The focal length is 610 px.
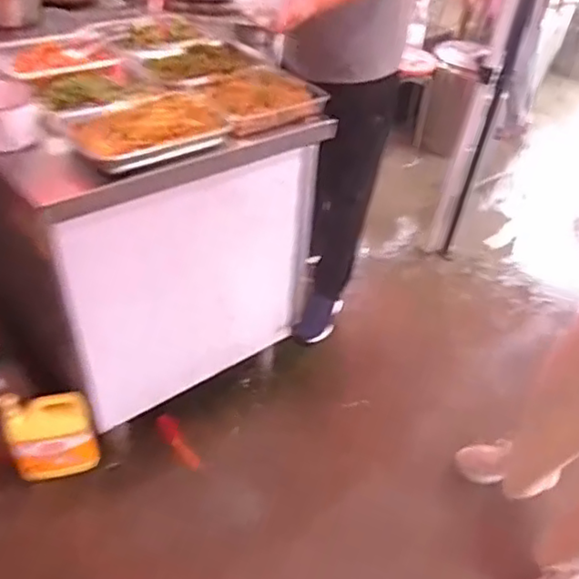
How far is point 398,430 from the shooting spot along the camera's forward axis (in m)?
1.644

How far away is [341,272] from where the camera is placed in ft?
6.947

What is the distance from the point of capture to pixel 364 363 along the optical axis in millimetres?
2120

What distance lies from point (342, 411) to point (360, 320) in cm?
52.2

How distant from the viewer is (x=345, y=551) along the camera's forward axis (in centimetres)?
152.3

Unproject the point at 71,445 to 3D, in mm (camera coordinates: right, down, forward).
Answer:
(-550, 403, 1533)

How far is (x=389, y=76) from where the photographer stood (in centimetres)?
180.5

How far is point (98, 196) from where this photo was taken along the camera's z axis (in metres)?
1.221

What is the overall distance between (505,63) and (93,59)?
49.81 inches

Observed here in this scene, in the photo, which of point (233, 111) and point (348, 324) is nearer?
point (233, 111)

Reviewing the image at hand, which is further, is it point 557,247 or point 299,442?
point 557,247

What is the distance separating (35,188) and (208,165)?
14.39 inches

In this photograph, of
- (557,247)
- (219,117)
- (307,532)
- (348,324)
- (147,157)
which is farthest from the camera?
(557,247)

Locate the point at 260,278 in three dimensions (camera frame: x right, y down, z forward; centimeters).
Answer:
(-7.4, -2.0, 166.7)

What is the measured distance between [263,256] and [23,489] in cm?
85.8

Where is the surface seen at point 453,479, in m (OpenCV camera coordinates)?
(0.448, 0.520, 1.585)

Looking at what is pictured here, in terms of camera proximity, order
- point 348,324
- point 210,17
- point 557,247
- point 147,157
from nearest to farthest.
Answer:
point 147,157
point 348,324
point 210,17
point 557,247

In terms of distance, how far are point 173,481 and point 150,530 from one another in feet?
0.465

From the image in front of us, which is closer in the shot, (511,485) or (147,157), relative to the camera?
(147,157)

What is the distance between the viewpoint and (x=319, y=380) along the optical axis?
2.073 meters

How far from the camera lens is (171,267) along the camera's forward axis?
4.861 feet

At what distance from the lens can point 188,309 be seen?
1590mm

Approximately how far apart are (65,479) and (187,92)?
100.3 centimetres
